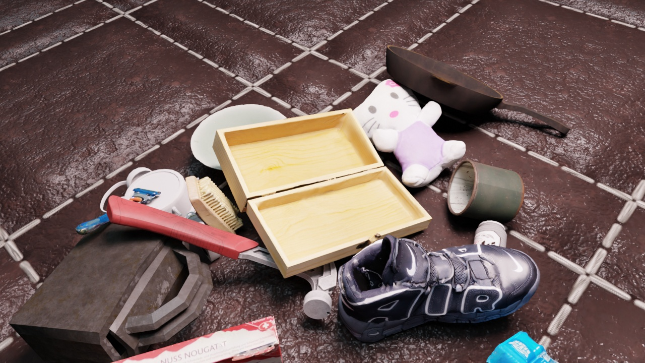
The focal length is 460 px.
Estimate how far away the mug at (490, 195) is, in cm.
70.2
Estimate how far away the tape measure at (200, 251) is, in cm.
68.6
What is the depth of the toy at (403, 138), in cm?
79.7
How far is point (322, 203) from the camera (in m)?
0.659
